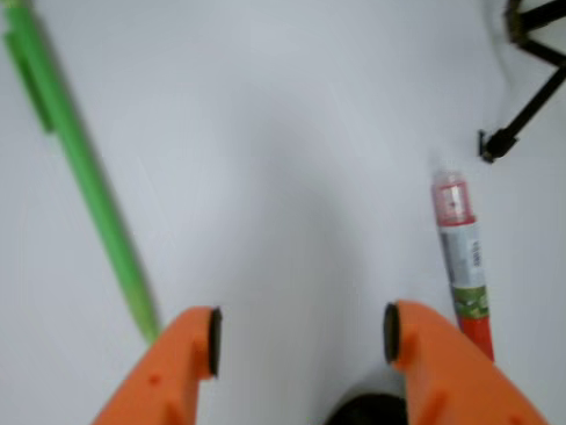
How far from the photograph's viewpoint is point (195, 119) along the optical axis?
6.63 inches

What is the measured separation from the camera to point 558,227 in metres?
0.39

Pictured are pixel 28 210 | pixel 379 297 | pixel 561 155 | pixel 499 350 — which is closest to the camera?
pixel 28 210

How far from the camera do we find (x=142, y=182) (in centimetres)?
15.2

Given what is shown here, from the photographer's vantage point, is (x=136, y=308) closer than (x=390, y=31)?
Yes

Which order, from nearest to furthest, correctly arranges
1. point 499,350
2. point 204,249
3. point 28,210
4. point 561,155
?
point 28,210
point 204,249
point 499,350
point 561,155

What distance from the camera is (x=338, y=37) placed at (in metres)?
0.23

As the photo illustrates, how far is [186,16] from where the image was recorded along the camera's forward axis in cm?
17.0

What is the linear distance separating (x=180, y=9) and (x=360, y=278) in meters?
0.16

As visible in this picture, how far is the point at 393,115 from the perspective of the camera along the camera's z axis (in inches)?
9.93

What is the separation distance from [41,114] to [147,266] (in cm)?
6.5

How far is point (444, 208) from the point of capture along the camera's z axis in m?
0.26

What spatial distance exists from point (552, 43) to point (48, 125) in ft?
1.45

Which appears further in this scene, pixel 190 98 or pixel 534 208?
pixel 534 208

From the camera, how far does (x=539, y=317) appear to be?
0.35 meters

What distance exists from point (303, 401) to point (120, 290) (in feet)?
0.35

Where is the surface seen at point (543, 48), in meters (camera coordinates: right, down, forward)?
(0.186, -0.118, 0.295)

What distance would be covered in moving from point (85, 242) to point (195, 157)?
0.06m

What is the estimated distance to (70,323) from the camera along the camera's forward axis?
13.3 centimetres

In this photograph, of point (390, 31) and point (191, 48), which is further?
point (390, 31)

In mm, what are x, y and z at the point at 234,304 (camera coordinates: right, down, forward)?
(-21, 41, 173)

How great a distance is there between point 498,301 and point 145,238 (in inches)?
10.95

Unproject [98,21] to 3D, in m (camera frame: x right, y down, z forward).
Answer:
(-0.070, -0.072, 0.147)
